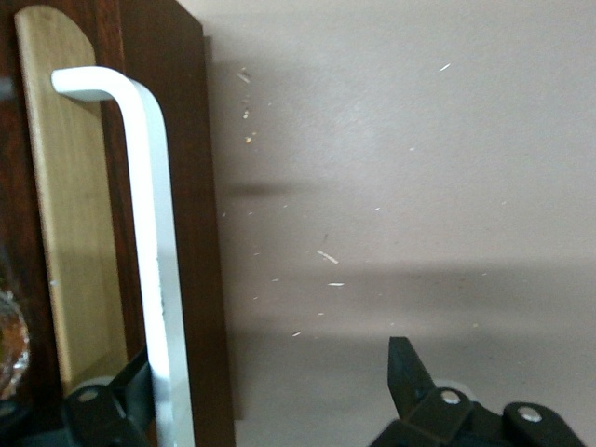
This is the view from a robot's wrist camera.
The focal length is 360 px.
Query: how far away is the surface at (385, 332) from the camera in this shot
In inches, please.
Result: 10 in
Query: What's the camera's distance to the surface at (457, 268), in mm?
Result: 249 mm
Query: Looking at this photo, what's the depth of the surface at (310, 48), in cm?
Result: 25 cm
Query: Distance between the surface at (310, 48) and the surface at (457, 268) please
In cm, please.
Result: 19 cm
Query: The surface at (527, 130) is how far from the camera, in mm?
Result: 231 mm
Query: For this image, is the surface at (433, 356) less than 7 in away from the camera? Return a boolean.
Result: false
